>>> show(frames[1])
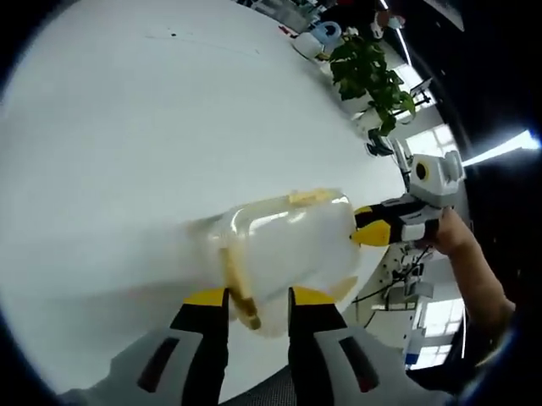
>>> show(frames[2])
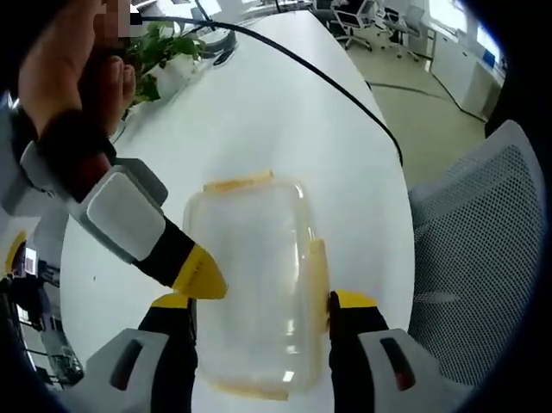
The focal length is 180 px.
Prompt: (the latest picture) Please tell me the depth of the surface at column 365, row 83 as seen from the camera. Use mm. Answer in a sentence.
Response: The z-distance from the camera to the surface at column 365, row 83 is 257 millimetres.

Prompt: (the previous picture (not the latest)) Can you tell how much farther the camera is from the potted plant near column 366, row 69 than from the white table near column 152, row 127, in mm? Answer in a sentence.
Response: Relative to the camera, the potted plant near column 366, row 69 is deeper than the white table near column 152, row 127 by 221 millimetres.

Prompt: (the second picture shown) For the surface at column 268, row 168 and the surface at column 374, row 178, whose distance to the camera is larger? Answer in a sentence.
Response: Of the surface at column 268, row 168 and the surface at column 374, row 178, the more distant from the viewpoint is the surface at column 268, row 168.

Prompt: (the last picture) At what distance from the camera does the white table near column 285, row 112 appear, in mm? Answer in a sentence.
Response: The camera is separated from the white table near column 285, row 112 by 267 millimetres.

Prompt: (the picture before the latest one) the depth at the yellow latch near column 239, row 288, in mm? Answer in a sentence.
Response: Judging by eye, the yellow latch near column 239, row 288 is 104 millimetres from the camera.

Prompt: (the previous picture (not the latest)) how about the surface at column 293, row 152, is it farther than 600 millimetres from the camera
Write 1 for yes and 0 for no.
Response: 0

